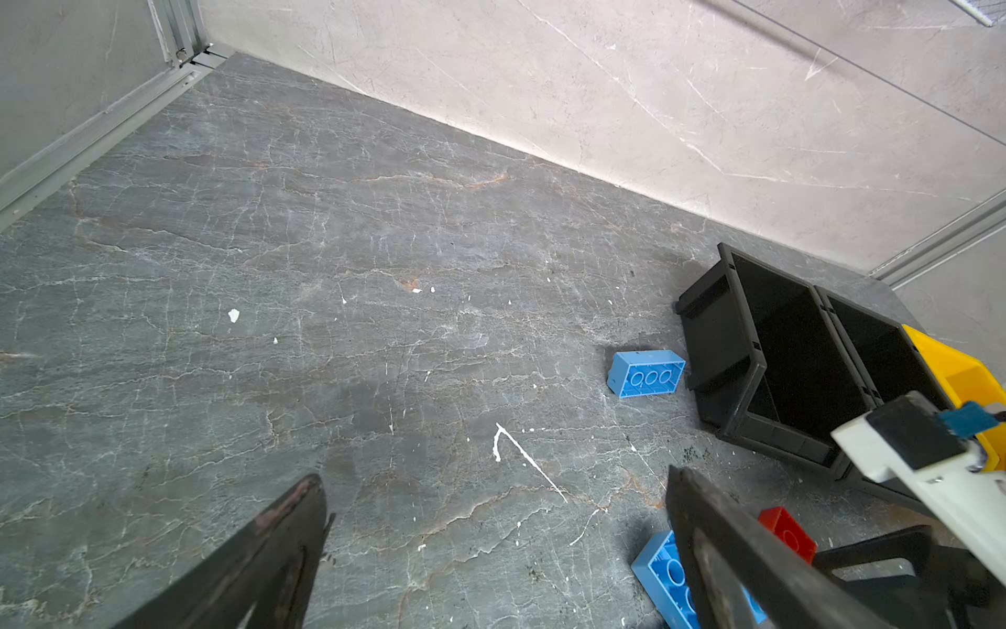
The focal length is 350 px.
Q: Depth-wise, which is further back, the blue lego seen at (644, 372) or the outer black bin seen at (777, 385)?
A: The outer black bin
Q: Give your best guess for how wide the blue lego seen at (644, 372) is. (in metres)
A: 0.039 m
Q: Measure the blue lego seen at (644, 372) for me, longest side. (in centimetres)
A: 6.9 cm
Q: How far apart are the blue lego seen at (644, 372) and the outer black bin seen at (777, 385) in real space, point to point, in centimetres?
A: 18.5 cm
